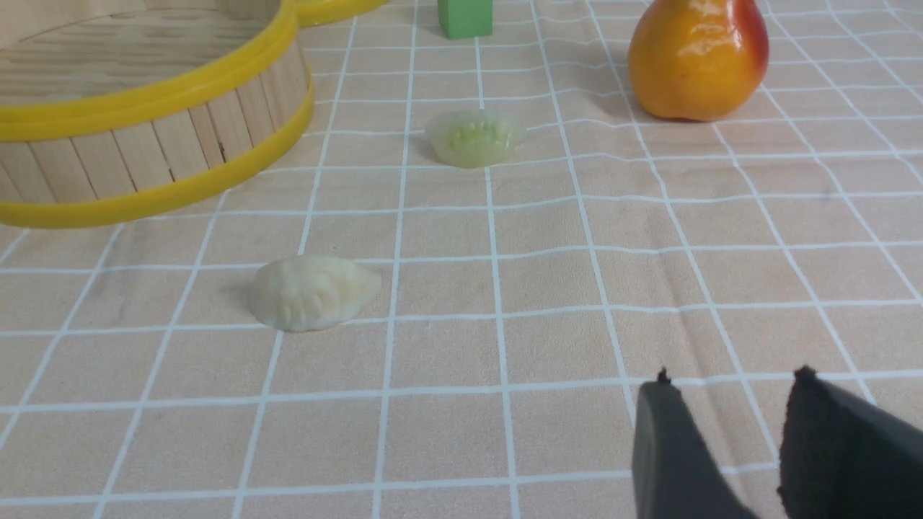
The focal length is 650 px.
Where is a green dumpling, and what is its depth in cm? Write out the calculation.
Location: (476, 138)
Opposite edges: (430, 142), (525, 135)
Apparent size = sqrt((525 - 430)**2 + (142 - 135)**2) = 95 px
True size ~ 5.8 cm
Distance = focal length * true size / apparent size = 650 * 5.8 / 95 = 39.7 cm
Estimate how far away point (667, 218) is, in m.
0.340
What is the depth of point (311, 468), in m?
0.241
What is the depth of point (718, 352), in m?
0.276
